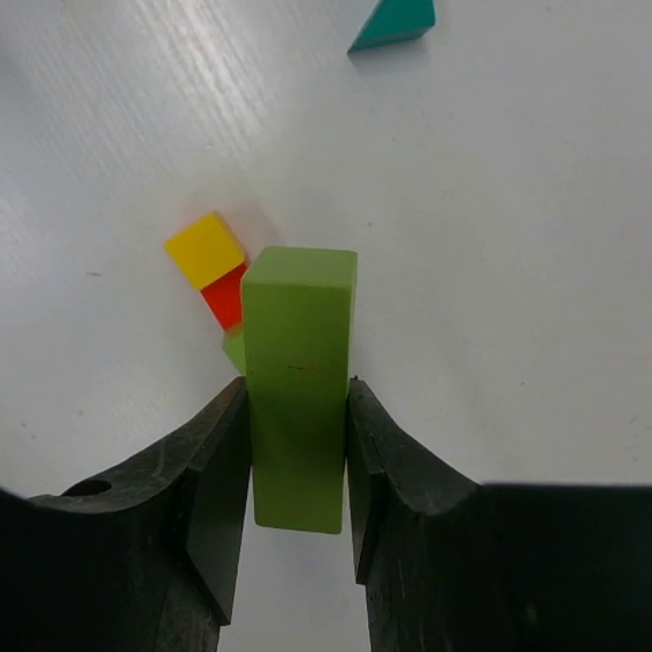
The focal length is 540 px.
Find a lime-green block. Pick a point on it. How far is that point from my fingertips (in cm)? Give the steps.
Where the fingertips would meet: pixel (299, 390), depth ≈ 14.9 cm
Lime-green block: pixel (298, 291), depth ≈ 11.4 cm
Forward = object depth - fingertip depth = 11.4 - 14.9 = -3.5 cm
Right of the fingertips ≈ 0.1 cm
Down from the fingertips ≈ -2.6 cm
Straight-line distance = √(forward² + right² + down²) = √((-3.5)² + 0.1² + (-2.6)²) = 4.4 cm
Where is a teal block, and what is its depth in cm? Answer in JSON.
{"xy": [397, 21], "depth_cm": 21.8}
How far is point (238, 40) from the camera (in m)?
0.234
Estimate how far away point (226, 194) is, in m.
0.252
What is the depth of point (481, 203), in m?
0.269
